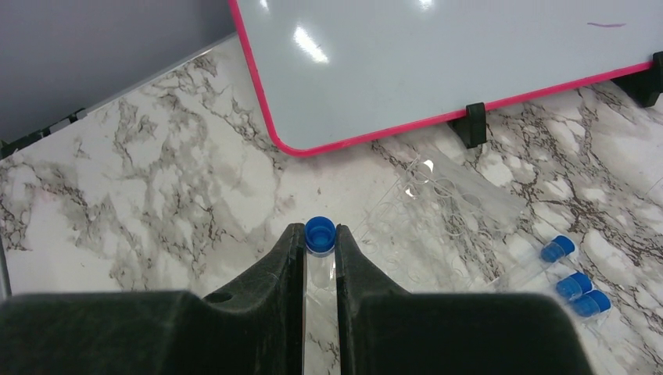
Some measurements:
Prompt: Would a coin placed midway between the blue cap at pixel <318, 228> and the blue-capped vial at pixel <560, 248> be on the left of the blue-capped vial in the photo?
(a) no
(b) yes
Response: (b) yes

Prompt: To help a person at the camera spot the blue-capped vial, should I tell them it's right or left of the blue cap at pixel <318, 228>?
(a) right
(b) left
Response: (a) right

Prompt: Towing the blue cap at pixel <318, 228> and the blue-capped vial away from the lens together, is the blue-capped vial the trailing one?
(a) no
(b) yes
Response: (a) no

